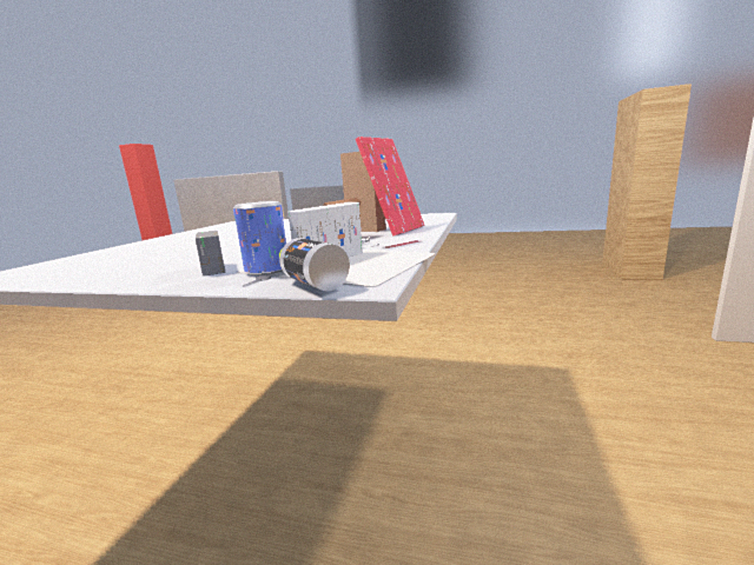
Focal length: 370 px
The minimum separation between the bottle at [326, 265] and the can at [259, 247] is 26mm.
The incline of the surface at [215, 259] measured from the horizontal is 90°.
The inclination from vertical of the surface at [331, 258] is 0°.
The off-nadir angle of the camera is 74°.
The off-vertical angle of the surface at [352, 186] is 0°.
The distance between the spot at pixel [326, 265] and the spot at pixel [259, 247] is 160mm.
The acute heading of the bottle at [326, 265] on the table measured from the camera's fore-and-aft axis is 36°.
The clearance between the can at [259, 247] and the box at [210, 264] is 38mm.
